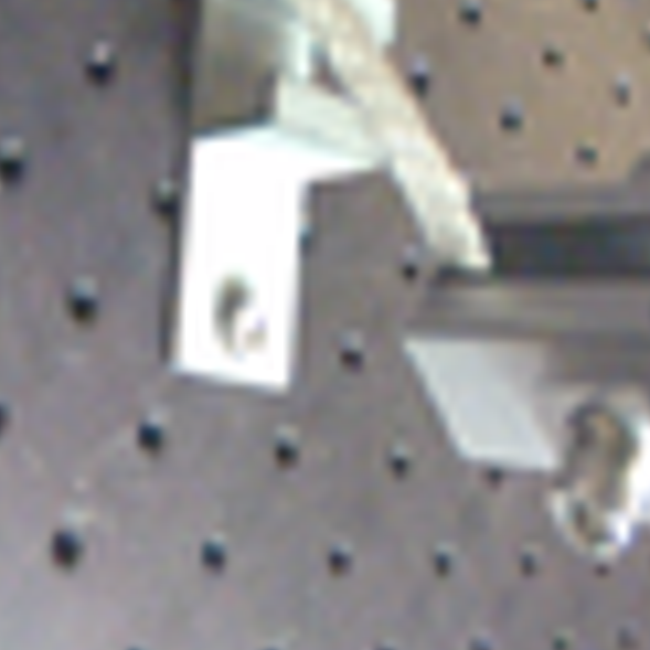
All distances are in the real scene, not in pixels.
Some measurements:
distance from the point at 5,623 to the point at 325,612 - 8 cm.
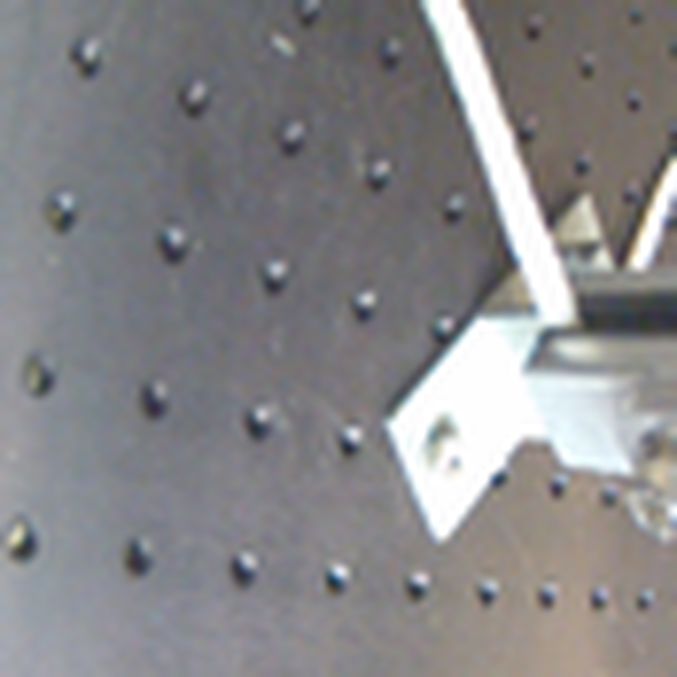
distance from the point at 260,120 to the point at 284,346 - 4 cm.
